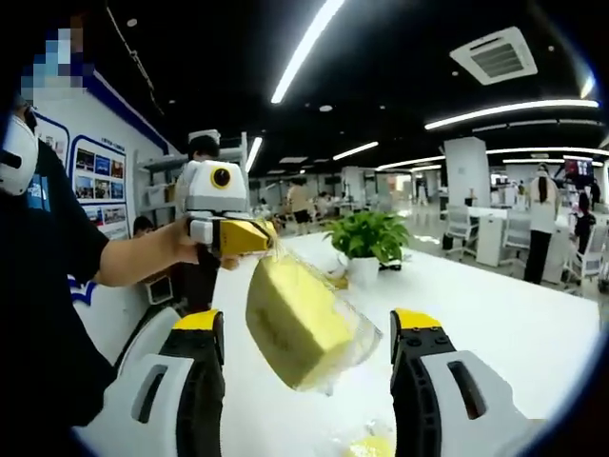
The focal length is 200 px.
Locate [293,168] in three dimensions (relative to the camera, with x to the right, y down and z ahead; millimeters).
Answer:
(-372, -1639, 5688)

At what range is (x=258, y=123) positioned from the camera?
3532 millimetres

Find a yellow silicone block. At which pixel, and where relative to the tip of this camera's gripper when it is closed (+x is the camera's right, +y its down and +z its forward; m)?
(298, 322), offset (-0.016, -0.002, -0.026)

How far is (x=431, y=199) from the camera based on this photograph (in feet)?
16.042

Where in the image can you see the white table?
(495,318)

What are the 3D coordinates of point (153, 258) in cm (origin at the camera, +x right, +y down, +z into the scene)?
(-23.0, 5.0, 23.7)

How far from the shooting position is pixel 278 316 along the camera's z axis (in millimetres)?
114

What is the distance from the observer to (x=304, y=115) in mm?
3481

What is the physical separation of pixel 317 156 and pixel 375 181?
1.817 m

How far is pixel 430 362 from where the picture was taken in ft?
0.170

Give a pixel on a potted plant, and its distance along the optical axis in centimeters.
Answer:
(366, 238), 76.1 centimeters

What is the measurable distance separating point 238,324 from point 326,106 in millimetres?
3600

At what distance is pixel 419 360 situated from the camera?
0.056 meters

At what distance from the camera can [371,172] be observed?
5.499 metres

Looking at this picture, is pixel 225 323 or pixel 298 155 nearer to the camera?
pixel 225 323

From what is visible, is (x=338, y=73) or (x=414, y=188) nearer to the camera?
(x=338, y=73)

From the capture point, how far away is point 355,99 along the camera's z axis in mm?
2912

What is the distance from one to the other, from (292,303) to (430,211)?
591.9cm

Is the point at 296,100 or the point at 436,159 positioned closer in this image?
the point at 296,100

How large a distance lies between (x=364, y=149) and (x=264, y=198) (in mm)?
3229
